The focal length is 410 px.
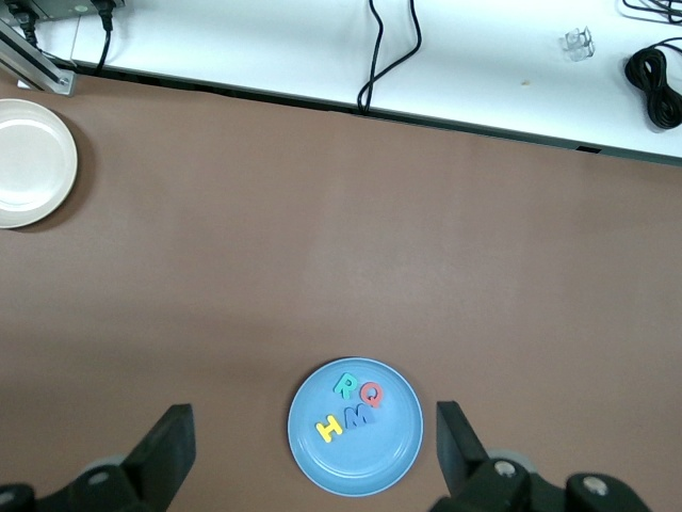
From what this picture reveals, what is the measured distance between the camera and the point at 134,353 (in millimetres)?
618

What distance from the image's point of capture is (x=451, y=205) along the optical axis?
66.1cm

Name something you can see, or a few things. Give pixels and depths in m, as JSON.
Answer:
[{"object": "cream plate", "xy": [27, 197], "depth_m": 0.628}, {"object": "blue plate", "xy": [361, 464], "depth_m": 0.609}]

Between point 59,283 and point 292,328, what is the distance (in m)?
0.362

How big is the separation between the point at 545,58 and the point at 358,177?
386 millimetres

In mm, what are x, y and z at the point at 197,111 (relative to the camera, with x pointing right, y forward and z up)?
(-233, 658, 234)

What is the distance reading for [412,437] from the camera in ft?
1.991

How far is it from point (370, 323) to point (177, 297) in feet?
0.978

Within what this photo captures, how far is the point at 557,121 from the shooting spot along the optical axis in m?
0.688

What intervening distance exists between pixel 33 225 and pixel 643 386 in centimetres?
98.3

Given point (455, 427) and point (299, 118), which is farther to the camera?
point (299, 118)

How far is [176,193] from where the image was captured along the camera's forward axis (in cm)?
64.3

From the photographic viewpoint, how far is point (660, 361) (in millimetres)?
649

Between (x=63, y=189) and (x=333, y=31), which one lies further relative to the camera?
(x=333, y=31)

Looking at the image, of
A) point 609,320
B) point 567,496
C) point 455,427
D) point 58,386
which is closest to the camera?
point 567,496

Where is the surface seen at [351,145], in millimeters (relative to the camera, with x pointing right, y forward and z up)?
(13, 664, 180)

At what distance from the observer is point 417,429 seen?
1.984 feet

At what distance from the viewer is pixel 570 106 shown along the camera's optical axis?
0.692 metres
